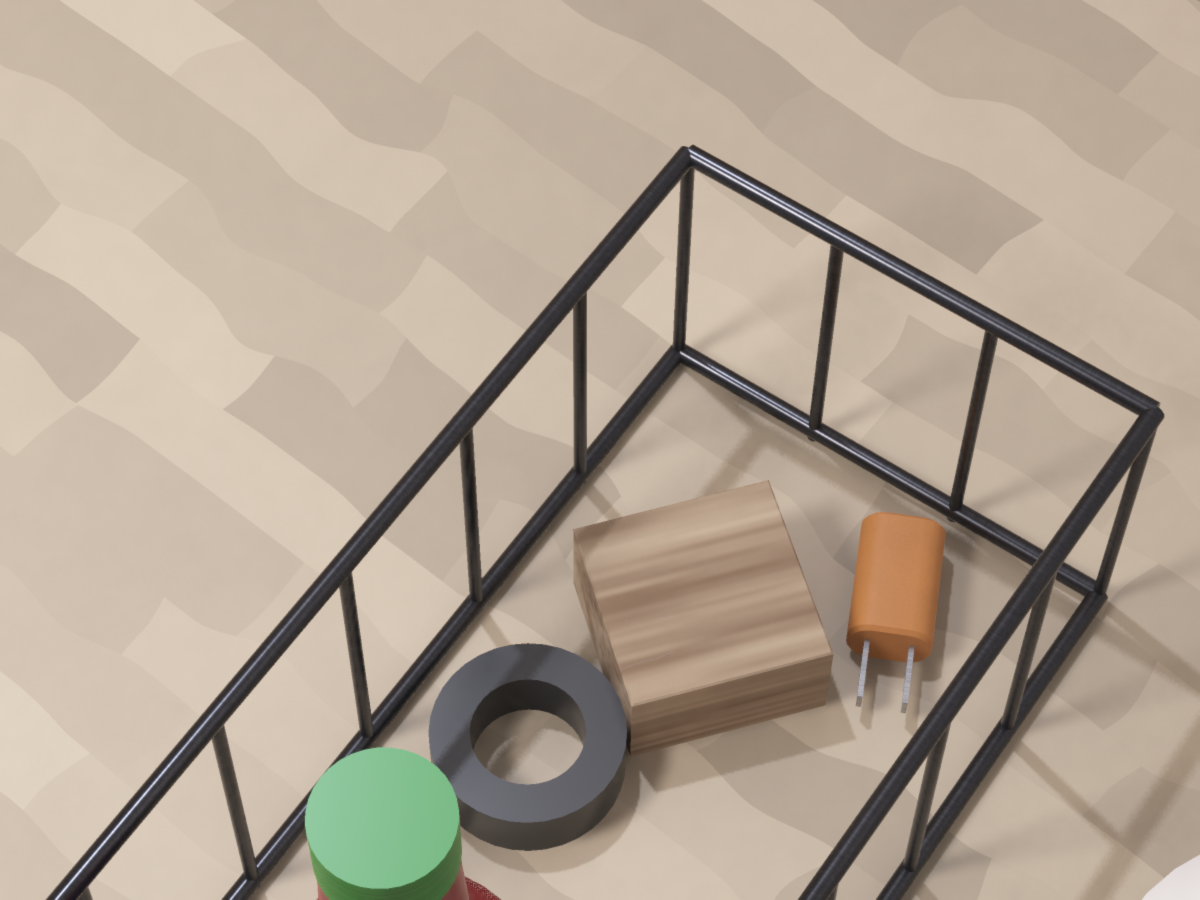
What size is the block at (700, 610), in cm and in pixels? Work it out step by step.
Real size ≈ 6.5 cm
Edge pixels: (673, 504), (732, 729)
Size in pixels = sqrt((732 - 673)^2 + (729 - 504)^2) = 233 px
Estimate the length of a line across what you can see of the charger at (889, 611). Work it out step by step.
Real size ≈ 2.4 cm
Edge pixels: (851, 606), (935, 617)
Size in pixels = sqrt((935 - 851)^2 + (617 - 606)^2) = 85 px
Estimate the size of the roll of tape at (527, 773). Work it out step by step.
Real size ≈ 5.8 cm
Edge pixels: (527, 643), (527, 850)
Size in pixels = 850 - 643 = 207 px
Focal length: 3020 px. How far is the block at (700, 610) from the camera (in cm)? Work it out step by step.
Depth = focal length * real size / size in pixels = 3020 * 6.5 / 233 = 84.2 cm
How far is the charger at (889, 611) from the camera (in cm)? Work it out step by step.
Depth = focal length * real size / size in pixels = 3020 * 2.4 / 85 = 85.3 cm
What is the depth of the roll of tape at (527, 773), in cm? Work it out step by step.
Depth = focal length * real size / size in pixels = 3020 * 5.8 / 207 = 84.6 cm
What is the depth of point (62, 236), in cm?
94.1
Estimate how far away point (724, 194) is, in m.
0.950
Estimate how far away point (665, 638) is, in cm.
83.2
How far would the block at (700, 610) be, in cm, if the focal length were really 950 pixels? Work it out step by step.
Depth = focal length * real size / size in pixels = 950 * 6.5 / 233 = 26.5 cm
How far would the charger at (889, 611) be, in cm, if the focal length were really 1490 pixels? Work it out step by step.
Depth = focal length * real size / size in pixels = 1490 * 2.4 / 85 = 42.1 cm
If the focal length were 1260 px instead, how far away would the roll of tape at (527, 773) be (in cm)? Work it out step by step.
Depth = focal length * real size / size in pixels = 1260 * 5.8 / 207 = 35.3 cm
